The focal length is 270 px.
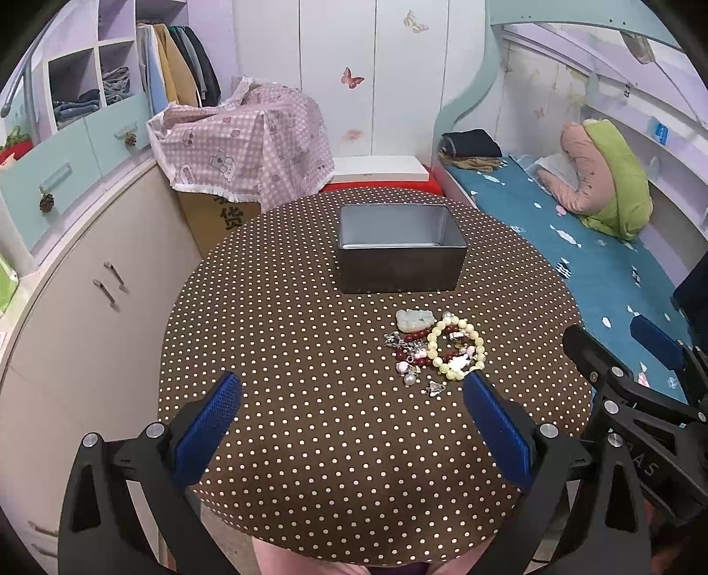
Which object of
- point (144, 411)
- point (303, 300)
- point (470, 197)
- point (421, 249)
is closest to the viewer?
point (421, 249)

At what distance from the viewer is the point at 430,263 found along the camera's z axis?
0.298 m

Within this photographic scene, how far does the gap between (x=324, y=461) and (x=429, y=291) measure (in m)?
0.229

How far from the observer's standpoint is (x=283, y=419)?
0.751 ft

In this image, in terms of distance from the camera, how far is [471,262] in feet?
1.206

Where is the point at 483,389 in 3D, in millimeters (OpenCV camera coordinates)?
(49, 35, 92)

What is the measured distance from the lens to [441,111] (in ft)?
4.261

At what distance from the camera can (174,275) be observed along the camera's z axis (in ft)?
2.985

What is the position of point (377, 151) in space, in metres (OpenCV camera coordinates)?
(0.139, -0.892, 1.518)

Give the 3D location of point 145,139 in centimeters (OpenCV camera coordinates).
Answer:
(-80.0, -60.2, 68.1)

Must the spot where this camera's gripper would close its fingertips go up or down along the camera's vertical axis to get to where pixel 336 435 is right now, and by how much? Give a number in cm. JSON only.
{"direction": "down", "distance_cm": 8.7}

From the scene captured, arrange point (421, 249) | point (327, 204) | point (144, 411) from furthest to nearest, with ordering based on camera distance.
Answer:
point (144, 411) → point (327, 204) → point (421, 249)

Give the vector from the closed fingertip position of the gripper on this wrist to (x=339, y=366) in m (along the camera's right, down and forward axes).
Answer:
(-0.015, 0.034, 0.137)

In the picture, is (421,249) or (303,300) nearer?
(421,249)

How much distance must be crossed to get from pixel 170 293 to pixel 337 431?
96.9cm

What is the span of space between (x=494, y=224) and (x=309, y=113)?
1103 millimetres

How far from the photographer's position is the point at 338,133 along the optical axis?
4.640ft

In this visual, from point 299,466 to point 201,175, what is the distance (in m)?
0.981

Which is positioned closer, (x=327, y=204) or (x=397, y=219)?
(x=397, y=219)

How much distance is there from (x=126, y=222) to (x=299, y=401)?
837mm

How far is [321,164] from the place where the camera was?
50.27 inches

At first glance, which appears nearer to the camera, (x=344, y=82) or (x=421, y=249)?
(x=421, y=249)

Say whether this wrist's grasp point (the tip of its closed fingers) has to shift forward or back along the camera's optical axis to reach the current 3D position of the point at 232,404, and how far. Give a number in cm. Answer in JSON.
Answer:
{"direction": "back", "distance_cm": 3.1}

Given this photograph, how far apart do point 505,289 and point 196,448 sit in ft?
1.215

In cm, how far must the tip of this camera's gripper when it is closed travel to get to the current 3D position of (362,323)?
17.1

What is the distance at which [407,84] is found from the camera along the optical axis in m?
1.188

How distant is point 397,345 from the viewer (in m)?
0.274
